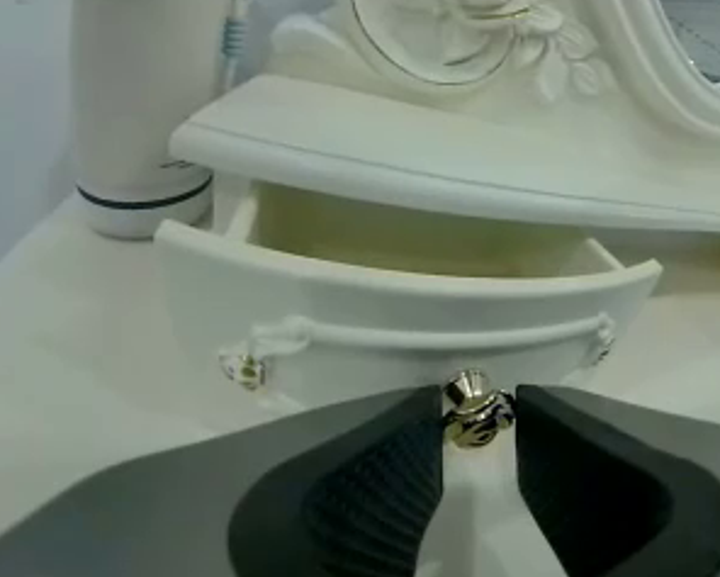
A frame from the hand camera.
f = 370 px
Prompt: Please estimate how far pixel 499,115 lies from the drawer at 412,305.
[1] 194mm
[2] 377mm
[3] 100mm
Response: 1

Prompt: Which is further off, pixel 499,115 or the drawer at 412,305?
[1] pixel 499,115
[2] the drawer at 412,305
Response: 1

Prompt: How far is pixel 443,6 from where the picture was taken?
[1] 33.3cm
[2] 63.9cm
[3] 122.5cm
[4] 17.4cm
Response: 4

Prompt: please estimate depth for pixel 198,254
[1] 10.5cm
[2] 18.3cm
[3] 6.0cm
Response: 1

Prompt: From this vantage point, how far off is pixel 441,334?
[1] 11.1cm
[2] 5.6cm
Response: 1

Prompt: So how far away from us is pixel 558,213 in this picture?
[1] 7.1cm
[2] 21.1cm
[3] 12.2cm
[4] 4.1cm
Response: 3

